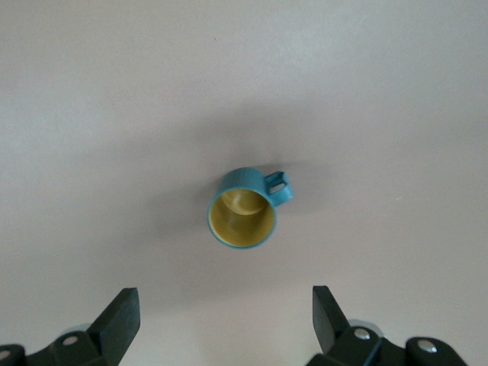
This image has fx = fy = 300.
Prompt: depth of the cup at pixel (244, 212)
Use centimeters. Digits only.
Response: 45.2

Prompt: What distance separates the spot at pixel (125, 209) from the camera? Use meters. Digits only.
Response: 0.460

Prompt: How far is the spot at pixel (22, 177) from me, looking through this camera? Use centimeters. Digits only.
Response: 45.2

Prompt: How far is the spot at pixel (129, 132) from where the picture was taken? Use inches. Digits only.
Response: 16.5

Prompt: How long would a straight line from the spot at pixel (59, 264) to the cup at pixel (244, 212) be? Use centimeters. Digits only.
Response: 33.7

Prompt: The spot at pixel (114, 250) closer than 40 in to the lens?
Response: Yes.

